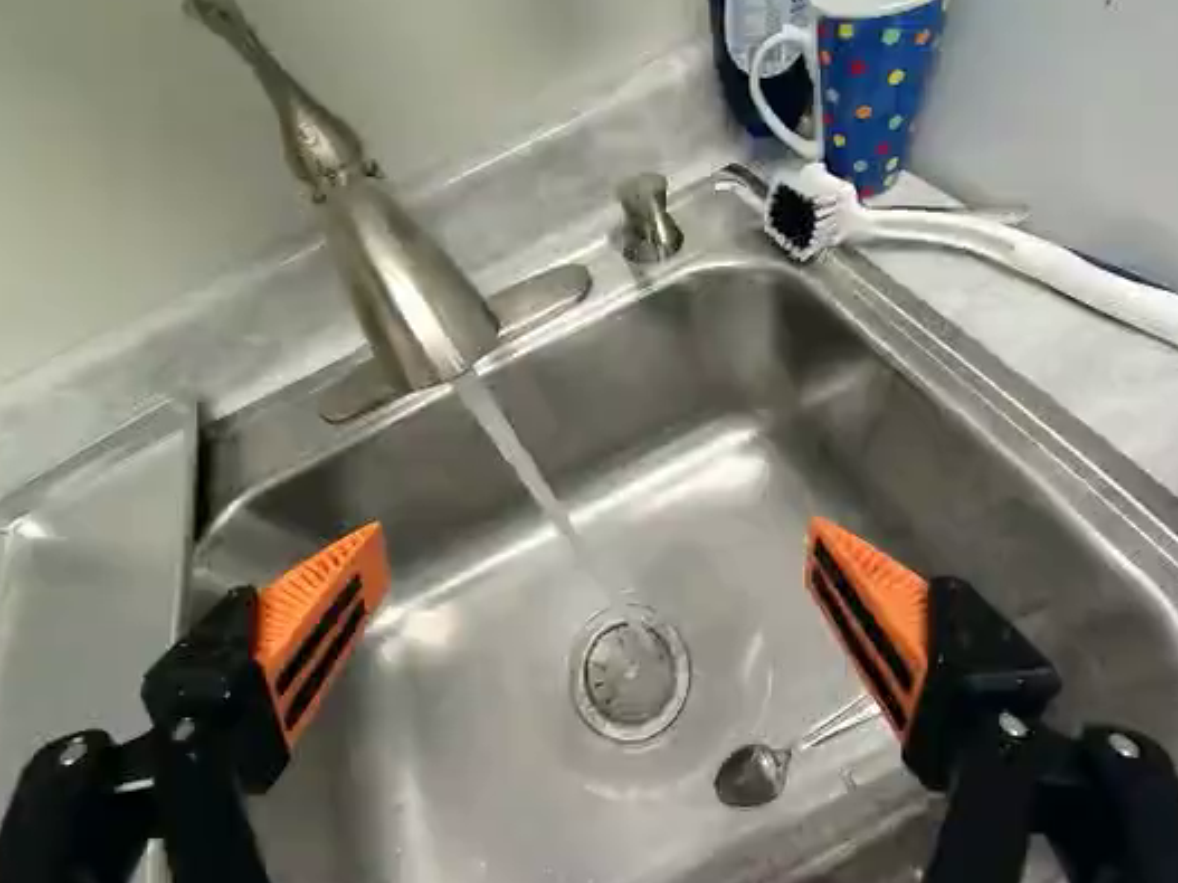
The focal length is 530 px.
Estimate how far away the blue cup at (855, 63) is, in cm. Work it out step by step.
True size ≈ 11.2 cm
Opposite edges: (766, 38), (926, 83)
Apparent size = √((926 − 766)² + (83 − 38)²) = 166 px
Depth = focal length × true size / apparent size = 530 × 11.2 / 166 = 35.8 cm
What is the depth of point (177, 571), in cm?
37.6
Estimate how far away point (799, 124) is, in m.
0.45
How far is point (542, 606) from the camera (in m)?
0.53
